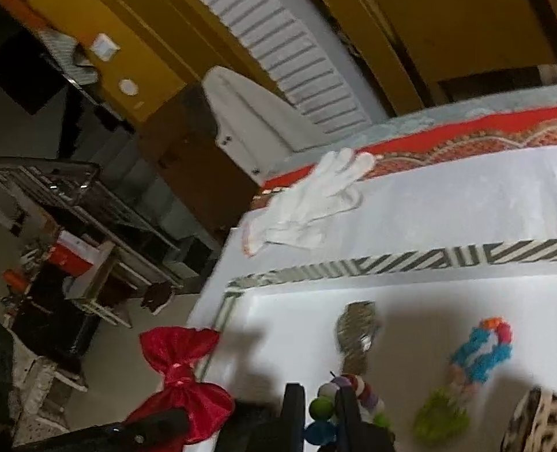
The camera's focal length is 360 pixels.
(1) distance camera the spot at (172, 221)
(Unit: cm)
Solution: 242.9 cm
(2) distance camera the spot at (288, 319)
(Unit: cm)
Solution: 31.6 cm
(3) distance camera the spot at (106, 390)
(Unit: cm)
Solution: 217.8 cm
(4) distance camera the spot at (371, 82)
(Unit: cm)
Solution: 105.7 cm
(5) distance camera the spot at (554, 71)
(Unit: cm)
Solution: 57.5 cm
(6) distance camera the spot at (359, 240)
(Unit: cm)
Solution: 33.2 cm
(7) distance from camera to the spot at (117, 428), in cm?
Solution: 16.6 cm
